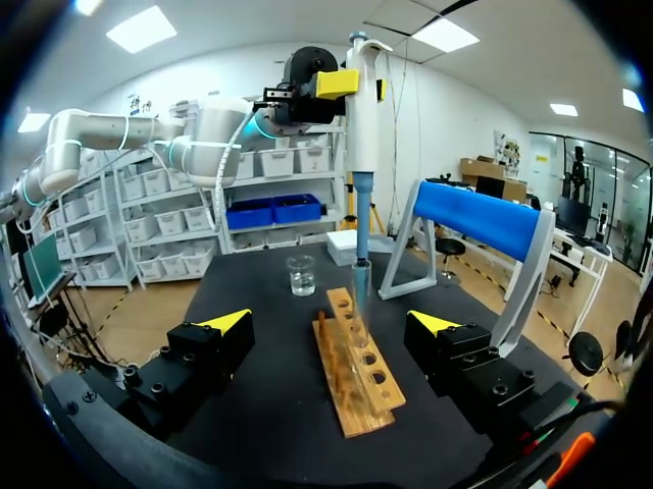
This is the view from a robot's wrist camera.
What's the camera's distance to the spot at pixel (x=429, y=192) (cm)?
37.8 centimetres.
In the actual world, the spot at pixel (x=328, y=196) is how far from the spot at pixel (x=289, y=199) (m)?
0.467 metres.
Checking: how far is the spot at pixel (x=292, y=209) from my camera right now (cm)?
182.6 centimetres.
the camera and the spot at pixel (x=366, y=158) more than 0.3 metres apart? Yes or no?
No.
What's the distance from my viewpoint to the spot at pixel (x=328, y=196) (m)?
2.494 metres.
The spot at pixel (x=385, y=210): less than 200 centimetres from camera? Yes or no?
No.
